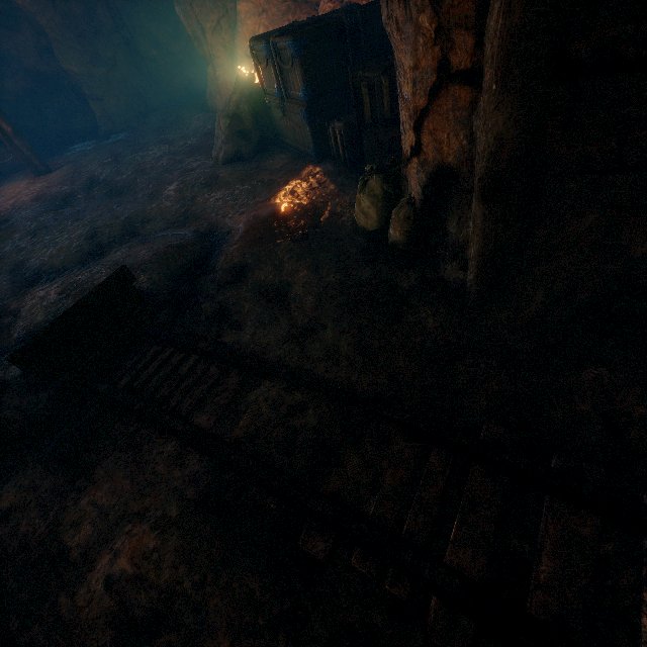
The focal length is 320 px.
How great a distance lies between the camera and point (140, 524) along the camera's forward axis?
2.13m

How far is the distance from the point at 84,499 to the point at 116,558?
0.61 metres

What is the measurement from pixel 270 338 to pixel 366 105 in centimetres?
356

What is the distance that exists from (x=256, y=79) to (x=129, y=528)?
8.52 metres

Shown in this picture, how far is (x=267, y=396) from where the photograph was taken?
262cm

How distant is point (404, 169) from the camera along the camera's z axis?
342cm

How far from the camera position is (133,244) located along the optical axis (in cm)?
544

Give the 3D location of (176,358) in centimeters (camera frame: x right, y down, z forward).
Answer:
(-146, 35, 321)

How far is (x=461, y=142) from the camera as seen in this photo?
2.34 meters

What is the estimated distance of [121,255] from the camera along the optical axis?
5.05 metres

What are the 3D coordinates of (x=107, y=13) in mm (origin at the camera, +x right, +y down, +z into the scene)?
(-8355, -11995, 12523)

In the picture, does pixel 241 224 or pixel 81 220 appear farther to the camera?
pixel 81 220

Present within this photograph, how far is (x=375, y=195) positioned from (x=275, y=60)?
3.88 metres

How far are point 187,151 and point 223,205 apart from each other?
4545 mm

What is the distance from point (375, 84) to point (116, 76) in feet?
46.2

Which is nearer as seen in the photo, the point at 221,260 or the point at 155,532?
the point at 155,532

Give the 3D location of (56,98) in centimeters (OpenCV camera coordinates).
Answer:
(-1180, -993, 1428)

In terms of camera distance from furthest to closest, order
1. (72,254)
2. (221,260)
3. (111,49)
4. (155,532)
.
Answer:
(111,49) → (72,254) → (221,260) → (155,532)

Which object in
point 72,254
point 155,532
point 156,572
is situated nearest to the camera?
point 156,572

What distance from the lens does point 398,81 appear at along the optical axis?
2848 millimetres

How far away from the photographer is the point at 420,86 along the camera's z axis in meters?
2.33

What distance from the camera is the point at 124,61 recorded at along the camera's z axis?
13094 millimetres

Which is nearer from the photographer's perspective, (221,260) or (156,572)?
(156,572)
